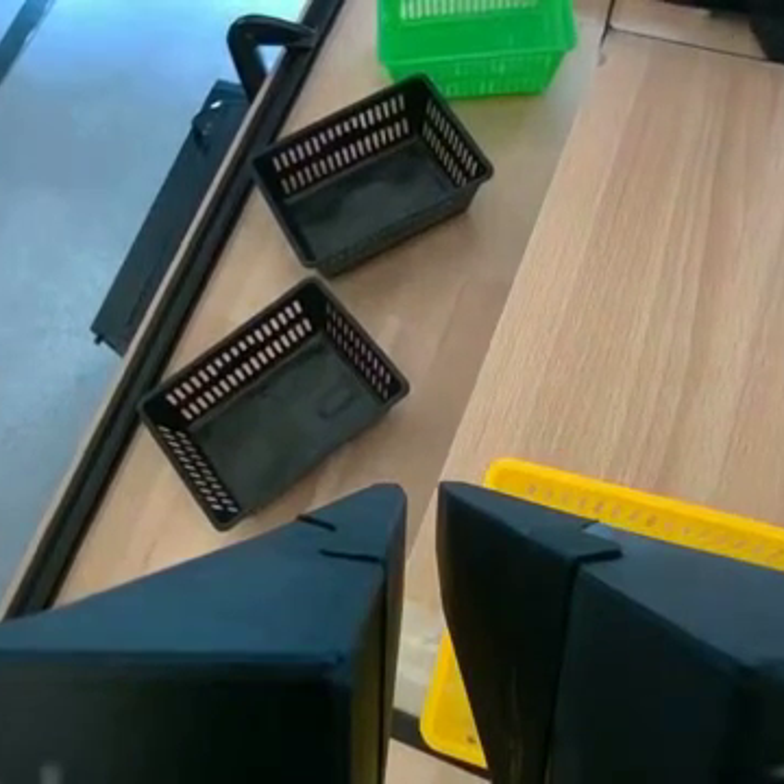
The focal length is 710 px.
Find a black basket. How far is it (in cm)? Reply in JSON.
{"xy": [295, 384], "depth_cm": 53.5}
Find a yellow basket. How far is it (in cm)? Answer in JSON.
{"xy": [671, 521], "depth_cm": 26.0}
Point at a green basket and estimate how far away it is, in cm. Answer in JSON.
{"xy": [441, 31], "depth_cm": 62.0}
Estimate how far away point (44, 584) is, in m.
0.493
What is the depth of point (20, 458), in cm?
144.3
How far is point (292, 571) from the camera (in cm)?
6.3
